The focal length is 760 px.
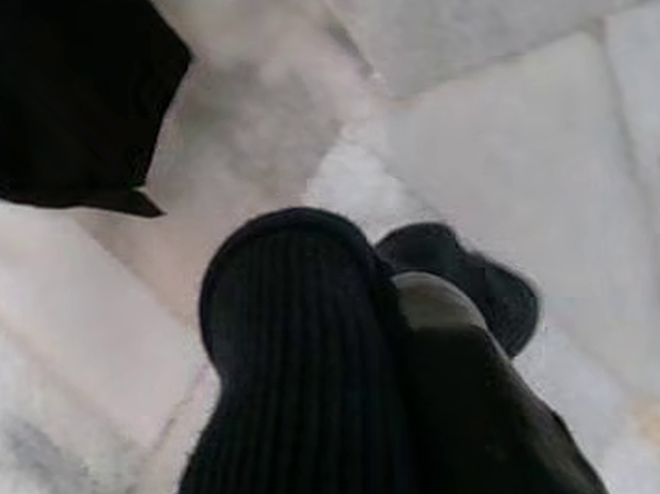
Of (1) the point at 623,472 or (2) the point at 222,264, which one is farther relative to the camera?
(1) the point at 623,472

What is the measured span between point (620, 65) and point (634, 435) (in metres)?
0.32

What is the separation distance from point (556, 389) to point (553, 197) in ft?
0.54

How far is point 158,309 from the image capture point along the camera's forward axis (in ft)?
2.19

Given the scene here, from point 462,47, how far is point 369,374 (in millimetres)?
674

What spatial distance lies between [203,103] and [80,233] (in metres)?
0.17

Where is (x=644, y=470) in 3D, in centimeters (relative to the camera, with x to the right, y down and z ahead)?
(25.2, 18.1, 63.6)

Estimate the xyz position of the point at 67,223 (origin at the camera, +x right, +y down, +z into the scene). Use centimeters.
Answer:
(-24.6, -2.2, 68.5)

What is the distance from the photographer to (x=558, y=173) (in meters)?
0.68

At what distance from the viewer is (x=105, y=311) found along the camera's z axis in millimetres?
669

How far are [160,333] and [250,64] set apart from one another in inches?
10.49

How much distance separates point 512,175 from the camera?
0.68 meters

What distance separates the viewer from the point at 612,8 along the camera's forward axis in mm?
702

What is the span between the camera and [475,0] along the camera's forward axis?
0.71m

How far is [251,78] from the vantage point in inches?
27.86

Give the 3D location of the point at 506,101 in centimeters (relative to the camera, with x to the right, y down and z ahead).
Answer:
(15.5, -13.0, 69.1)

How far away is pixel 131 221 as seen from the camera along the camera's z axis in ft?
2.24

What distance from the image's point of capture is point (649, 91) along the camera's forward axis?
0.69m

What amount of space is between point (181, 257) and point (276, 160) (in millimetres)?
124

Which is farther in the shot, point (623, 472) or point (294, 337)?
point (623, 472)
